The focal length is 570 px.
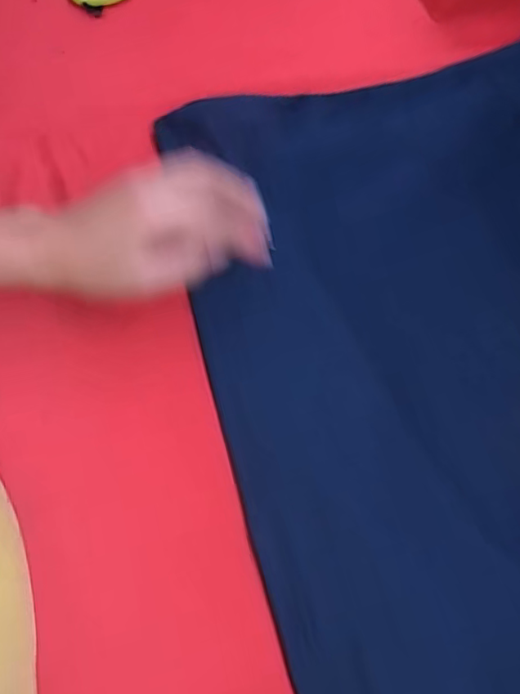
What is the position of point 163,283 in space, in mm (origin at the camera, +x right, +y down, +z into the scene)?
(-59, -40, 341)

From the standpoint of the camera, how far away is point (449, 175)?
1.537ft

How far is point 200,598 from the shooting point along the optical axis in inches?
15.45

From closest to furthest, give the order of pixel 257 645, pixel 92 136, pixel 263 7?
pixel 257 645
pixel 92 136
pixel 263 7

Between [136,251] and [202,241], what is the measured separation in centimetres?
4.0

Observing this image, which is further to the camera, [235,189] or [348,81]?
[348,81]

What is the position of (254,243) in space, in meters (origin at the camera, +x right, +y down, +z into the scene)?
(-0.004, -0.068, 0.357)

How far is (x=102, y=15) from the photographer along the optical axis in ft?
1.466

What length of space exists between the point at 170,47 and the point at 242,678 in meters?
0.457

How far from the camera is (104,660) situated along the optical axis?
37.7cm

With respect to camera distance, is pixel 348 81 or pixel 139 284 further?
pixel 348 81

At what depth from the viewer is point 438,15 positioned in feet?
1.606

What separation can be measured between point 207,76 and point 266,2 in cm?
10.0

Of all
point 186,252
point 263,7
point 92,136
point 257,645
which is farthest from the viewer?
point 263,7

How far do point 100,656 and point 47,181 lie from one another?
327 millimetres

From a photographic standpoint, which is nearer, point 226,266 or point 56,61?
point 226,266

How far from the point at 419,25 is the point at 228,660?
0.517 meters

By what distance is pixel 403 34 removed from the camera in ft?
1.615

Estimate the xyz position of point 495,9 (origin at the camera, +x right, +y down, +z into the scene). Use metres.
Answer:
(0.211, -0.305, 0.492)

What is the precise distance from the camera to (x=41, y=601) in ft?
1.238

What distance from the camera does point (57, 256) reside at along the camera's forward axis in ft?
1.075

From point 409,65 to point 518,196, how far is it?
0.148 m

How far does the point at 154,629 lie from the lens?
0.385 m
